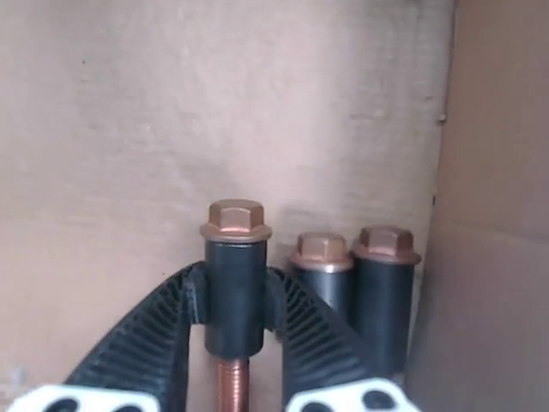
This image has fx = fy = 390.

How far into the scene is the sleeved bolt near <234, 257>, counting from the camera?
Around 11.1 centimetres.

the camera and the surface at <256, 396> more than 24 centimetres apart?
No.

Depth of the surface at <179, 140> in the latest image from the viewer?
Around 14.6 centimetres.

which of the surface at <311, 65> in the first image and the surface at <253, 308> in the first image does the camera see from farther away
The surface at <311, 65> in the first image.

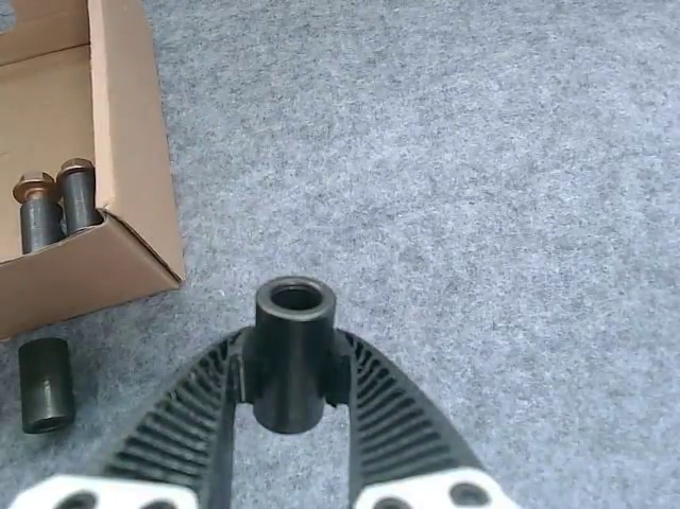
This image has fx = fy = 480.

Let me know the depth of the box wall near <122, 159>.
Around 18.2 centimetres.

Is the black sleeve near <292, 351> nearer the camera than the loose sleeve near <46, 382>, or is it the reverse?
The black sleeve.

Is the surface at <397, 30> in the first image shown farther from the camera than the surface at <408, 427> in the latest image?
Yes.

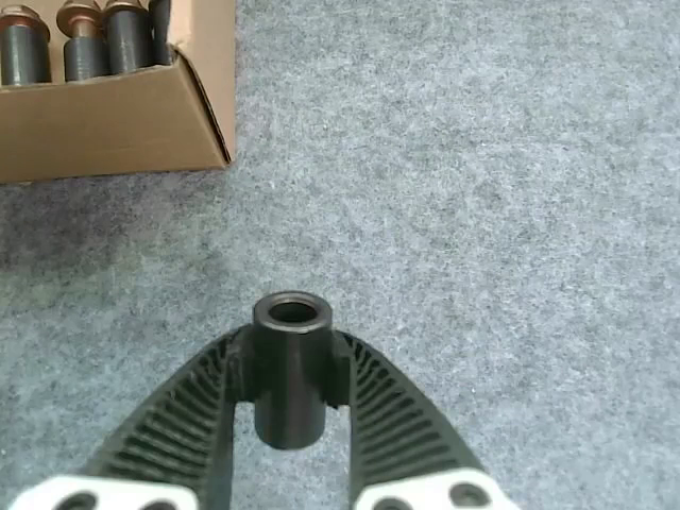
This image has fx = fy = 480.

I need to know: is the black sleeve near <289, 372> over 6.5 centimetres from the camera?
Yes.

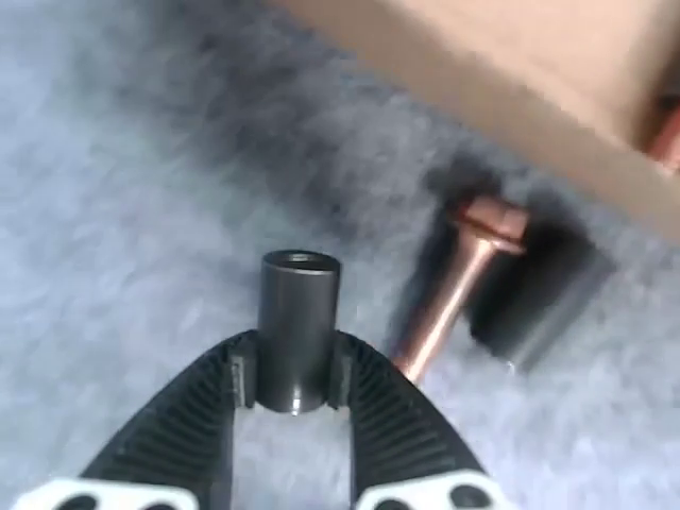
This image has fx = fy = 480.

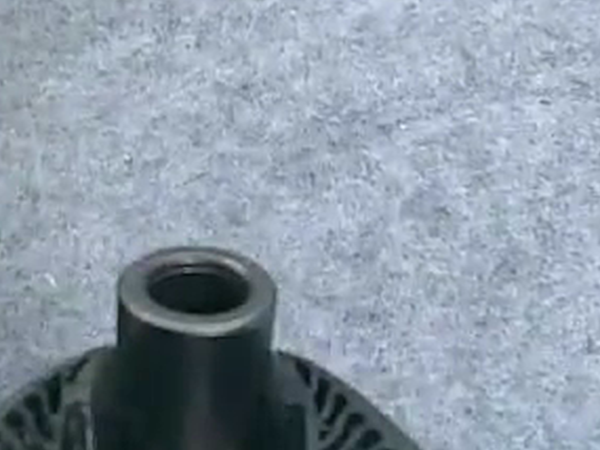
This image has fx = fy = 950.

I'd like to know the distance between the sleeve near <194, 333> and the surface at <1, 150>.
Around 14.8 centimetres.

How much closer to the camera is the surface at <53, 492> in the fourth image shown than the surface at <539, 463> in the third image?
9.3 centimetres.

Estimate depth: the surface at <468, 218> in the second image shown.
Around 22.7 centimetres.

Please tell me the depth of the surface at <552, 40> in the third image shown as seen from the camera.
Around 22.3 centimetres.

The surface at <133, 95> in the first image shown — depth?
Around 14.8 centimetres.

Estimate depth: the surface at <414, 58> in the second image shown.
Around 27.9 centimetres.

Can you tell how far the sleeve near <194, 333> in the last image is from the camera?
Around 10.9 centimetres.

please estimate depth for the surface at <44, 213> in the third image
Around 19.6 centimetres.

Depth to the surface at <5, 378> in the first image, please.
Around 15.1 centimetres.

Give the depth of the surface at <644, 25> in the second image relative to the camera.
Around 27.3 centimetres.

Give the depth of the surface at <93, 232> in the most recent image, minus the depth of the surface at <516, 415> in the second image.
4.0 centimetres.

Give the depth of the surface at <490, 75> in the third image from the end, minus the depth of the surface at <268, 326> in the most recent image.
10.0 centimetres.

